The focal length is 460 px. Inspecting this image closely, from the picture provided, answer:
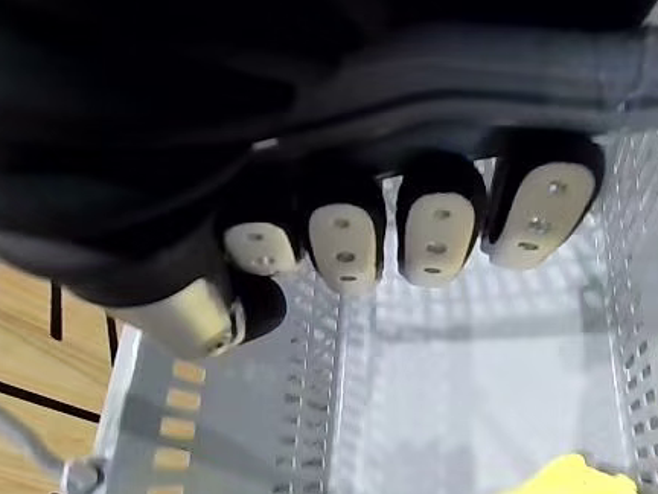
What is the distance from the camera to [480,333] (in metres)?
0.320

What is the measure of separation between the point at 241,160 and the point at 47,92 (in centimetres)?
2.4

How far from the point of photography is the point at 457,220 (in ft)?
0.271

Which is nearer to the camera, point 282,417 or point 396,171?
point 396,171

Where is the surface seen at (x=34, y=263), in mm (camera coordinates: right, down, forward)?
(-41, 2, 67)

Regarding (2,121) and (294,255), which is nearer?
(2,121)

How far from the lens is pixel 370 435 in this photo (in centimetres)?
31.9

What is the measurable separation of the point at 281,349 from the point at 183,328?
20.9 cm

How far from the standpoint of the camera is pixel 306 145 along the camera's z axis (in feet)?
0.245

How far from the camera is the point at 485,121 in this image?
69mm

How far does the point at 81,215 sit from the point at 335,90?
3.6 cm

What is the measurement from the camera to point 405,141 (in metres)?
0.076

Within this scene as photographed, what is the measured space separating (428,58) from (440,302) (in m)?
0.306

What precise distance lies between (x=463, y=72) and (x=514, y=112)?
0.010 meters

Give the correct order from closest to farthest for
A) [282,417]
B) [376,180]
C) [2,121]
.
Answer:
[2,121] < [376,180] < [282,417]

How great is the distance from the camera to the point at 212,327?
9.0 centimetres

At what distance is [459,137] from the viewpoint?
75 mm

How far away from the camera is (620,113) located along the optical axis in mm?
64

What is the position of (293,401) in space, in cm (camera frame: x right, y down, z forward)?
(-2.4, 10.2, 29.5)

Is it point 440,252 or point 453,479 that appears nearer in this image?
point 440,252

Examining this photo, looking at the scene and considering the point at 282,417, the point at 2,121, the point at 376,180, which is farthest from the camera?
the point at 282,417

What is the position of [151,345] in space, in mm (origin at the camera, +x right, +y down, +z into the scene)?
(-76, 42, 197)
